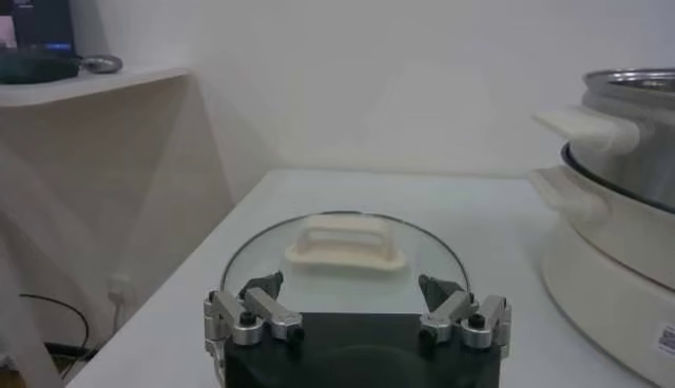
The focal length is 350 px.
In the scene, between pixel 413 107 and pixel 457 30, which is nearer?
pixel 457 30

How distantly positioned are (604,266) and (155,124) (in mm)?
804

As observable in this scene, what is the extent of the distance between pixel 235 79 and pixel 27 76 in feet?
1.033

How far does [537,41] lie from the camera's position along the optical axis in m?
0.560

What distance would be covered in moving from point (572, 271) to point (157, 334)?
410 mm

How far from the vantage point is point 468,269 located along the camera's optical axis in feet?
1.374

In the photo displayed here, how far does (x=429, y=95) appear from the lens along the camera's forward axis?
626 millimetres

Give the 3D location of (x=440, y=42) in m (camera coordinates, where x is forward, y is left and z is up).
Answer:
(0.588, -0.172, 0.260)

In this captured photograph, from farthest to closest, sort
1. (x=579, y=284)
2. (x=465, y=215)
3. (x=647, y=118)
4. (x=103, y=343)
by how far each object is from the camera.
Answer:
(x=103, y=343), (x=465, y=215), (x=579, y=284), (x=647, y=118)

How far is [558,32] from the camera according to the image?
54.9cm

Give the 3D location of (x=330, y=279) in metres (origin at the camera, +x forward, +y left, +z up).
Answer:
(0.407, 0.010, -0.099)

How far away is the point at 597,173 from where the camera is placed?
283 mm

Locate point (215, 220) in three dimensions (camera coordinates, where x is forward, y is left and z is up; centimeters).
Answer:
(82.9, 29.6, -6.0)

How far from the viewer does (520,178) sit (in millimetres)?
646

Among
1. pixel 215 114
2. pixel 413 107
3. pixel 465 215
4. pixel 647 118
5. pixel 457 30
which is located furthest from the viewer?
pixel 215 114

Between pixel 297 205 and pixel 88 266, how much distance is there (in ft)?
2.567

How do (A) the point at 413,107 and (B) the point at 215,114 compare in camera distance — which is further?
(B) the point at 215,114

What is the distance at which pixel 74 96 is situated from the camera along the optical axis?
0.462 metres

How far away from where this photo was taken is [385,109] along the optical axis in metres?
0.651

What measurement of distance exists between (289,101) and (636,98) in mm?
546

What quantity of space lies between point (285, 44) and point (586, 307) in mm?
594

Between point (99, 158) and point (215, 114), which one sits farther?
point (99, 158)

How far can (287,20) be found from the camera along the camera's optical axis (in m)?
0.617
